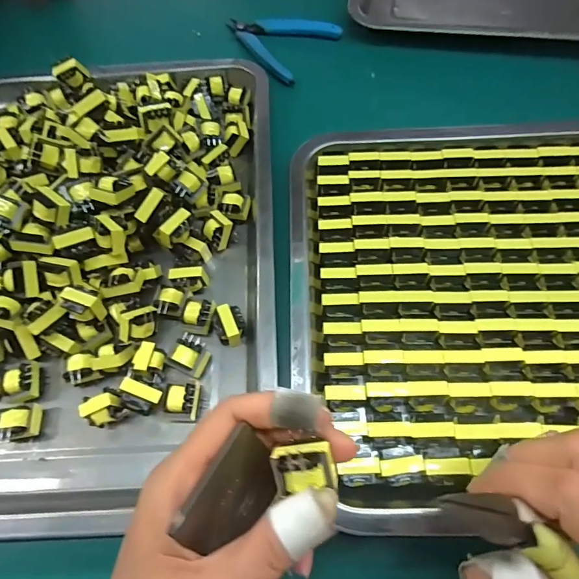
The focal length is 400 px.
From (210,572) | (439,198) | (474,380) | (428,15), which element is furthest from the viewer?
(428,15)

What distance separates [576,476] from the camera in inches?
5.61

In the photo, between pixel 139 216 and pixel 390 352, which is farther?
pixel 139 216

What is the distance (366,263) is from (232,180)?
13.2cm

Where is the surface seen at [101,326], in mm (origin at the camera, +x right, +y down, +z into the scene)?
(-129, 26, 271)

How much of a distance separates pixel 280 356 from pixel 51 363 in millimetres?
164

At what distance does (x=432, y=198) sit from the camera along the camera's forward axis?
0.967ft

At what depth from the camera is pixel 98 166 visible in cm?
27.6

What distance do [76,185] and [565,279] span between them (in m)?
0.34

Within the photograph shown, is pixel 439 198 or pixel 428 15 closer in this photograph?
pixel 439 198

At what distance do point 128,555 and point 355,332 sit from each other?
0.537ft

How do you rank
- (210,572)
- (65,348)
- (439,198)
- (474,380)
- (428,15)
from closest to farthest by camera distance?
(210,572) < (474,380) < (65,348) < (439,198) < (428,15)

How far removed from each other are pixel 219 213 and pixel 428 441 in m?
0.21

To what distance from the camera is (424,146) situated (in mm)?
323

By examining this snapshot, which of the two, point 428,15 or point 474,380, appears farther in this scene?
point 428,15

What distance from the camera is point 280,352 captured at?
25.4cm

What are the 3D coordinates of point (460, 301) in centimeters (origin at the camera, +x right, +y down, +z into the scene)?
(11.3, 0.8, 26.0)

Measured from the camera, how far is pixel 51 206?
0.26 meters

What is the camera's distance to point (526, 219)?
11.24 inches

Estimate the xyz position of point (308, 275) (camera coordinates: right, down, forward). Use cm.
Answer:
(1.4, -1.0, 28.0)

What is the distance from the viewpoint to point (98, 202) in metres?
0.27

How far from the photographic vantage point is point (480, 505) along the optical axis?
0.14 m

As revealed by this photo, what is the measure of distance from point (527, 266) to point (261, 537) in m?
0.24
